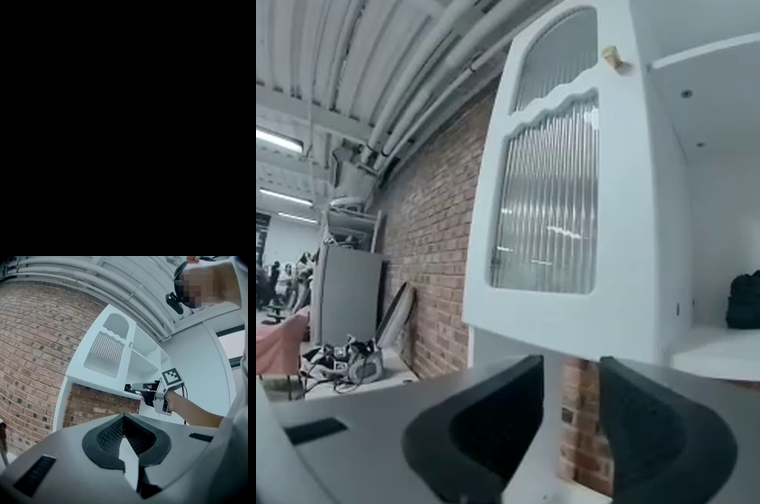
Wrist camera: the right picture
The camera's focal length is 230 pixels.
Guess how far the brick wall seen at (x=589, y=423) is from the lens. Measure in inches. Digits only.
19.5
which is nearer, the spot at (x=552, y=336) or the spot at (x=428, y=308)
spot at (x=552, y=336)
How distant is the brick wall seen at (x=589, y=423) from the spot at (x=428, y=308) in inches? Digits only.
41.2
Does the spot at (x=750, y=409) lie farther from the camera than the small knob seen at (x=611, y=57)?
No
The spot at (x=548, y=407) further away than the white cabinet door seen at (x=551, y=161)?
Yes
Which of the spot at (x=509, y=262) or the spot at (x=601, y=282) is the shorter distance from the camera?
spot at (x=601, y=282)
